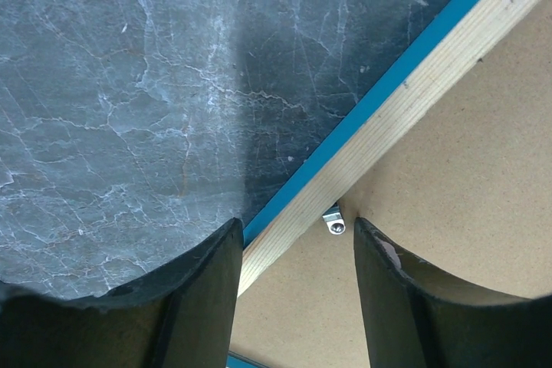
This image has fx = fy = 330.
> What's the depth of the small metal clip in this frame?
15.3 cm
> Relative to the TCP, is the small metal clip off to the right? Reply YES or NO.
YES
